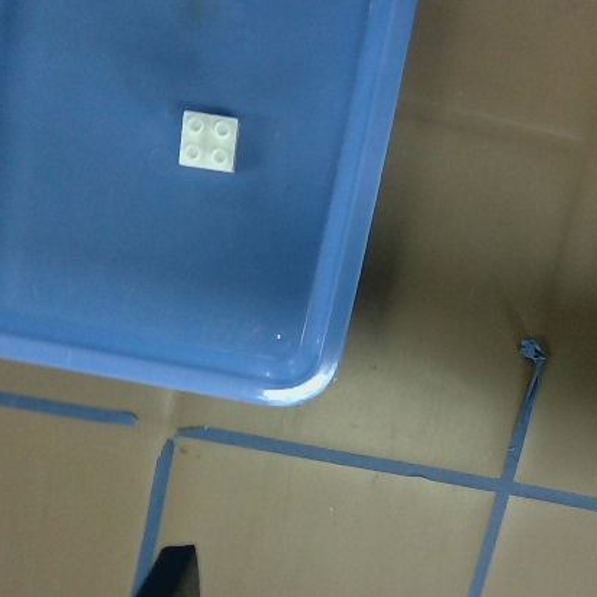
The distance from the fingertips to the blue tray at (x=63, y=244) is 34.3 centimeters.
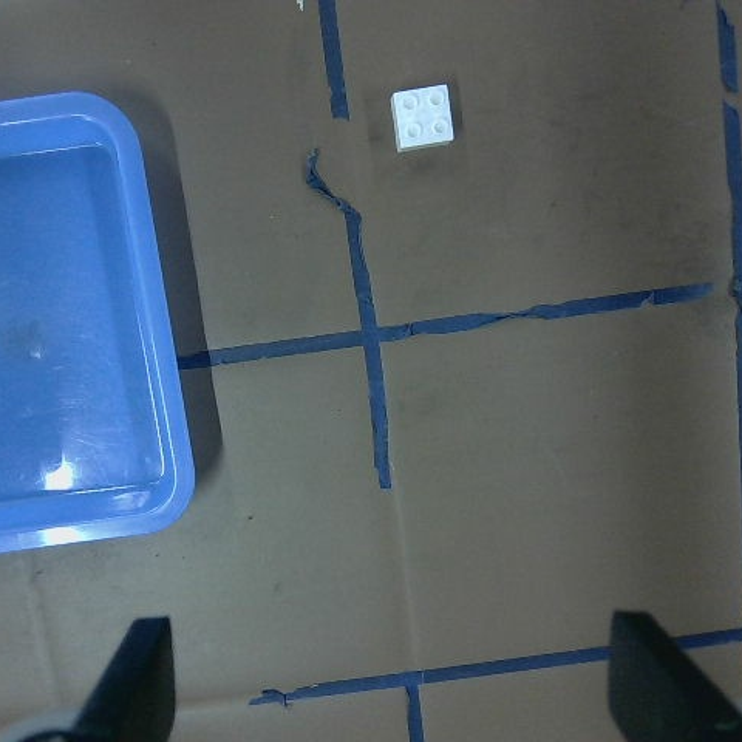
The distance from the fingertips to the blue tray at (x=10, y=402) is 37.5 centimeters.
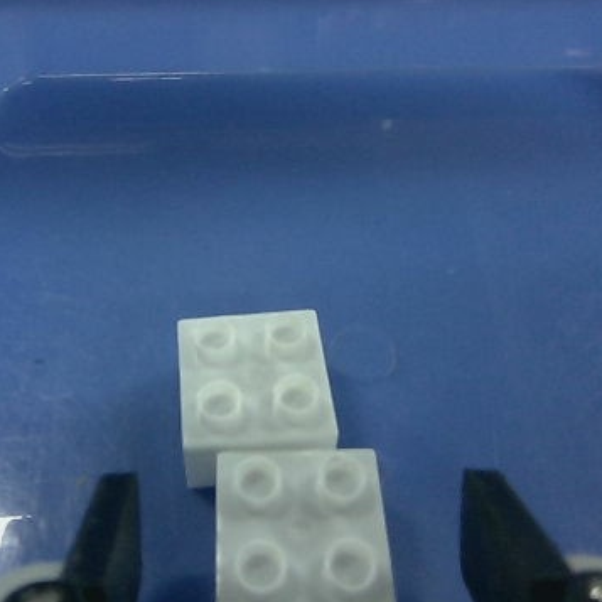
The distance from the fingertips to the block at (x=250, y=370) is 3.0 centimeters.
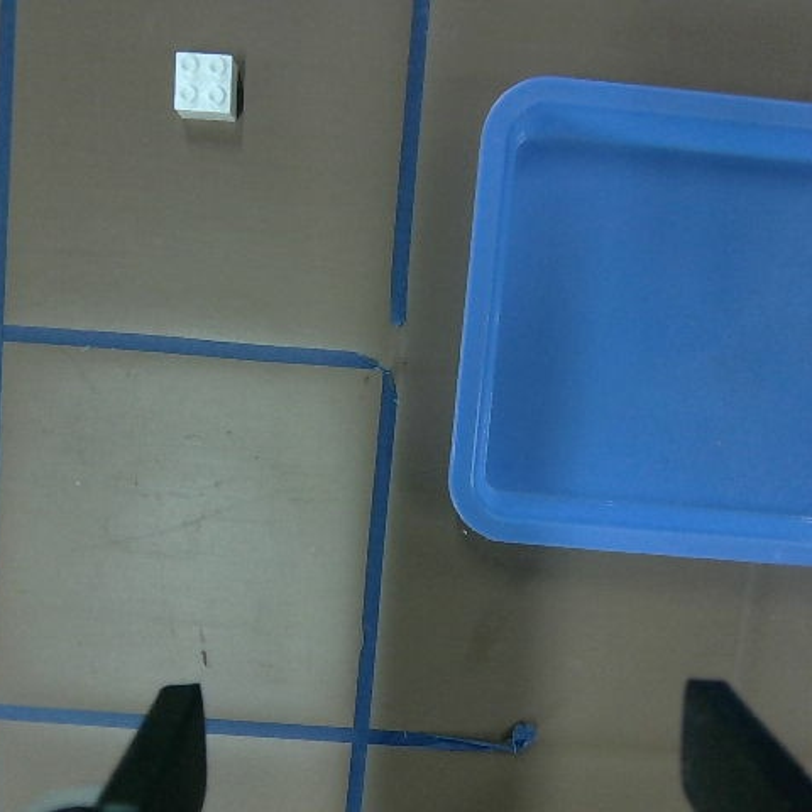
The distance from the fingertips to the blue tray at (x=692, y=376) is 37.5 centimeters.
